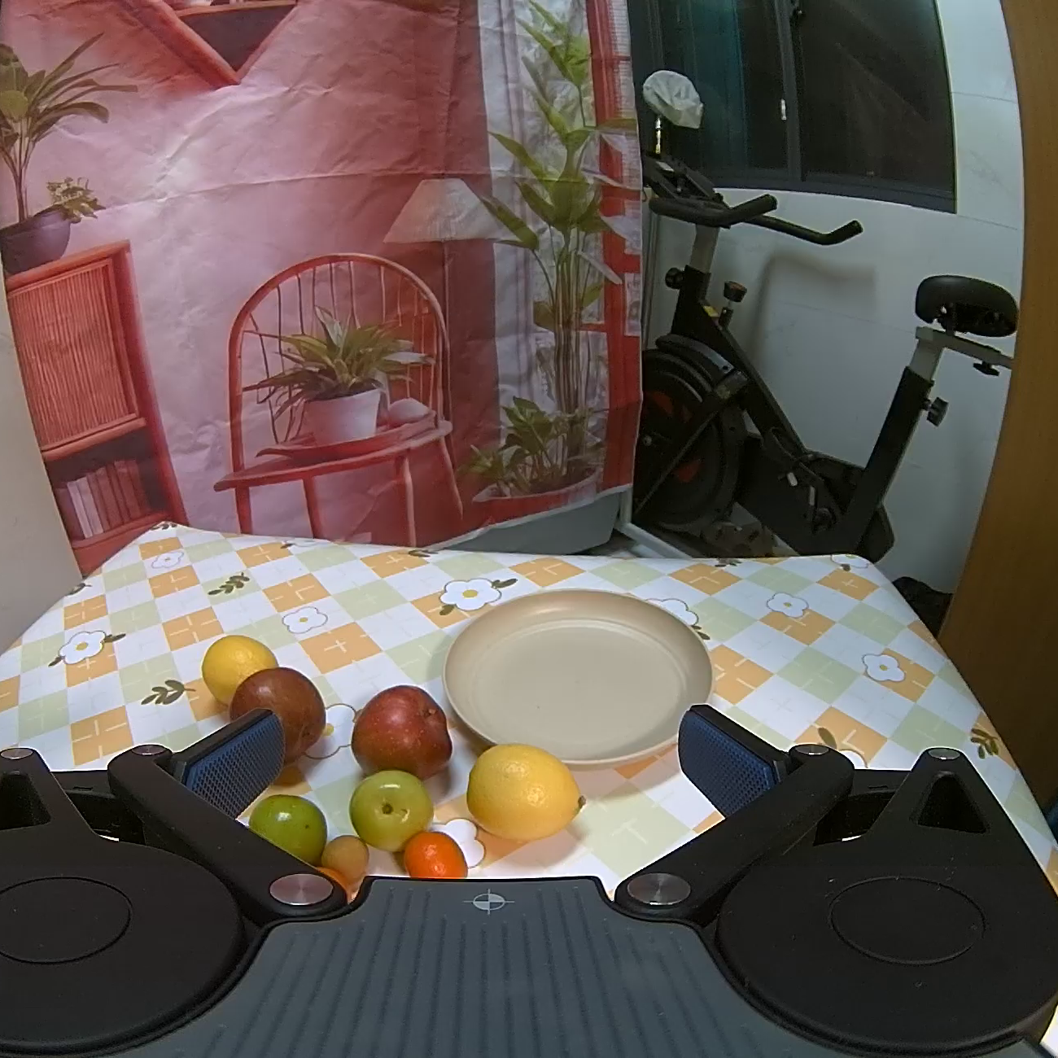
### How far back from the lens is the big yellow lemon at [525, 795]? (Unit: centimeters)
Estimated at 30.8 centimeters.

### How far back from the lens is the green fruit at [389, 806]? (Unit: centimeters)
Estimated at 31.4 centimeters.

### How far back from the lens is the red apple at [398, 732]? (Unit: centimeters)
Estimated at 34.8 centimeters.

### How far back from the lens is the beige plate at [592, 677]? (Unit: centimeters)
Estimated at 45.1 centimeters.

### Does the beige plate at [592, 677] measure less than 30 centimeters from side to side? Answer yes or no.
yes

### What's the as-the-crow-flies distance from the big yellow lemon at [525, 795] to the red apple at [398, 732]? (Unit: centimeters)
Roughly 8.6 centimeters.

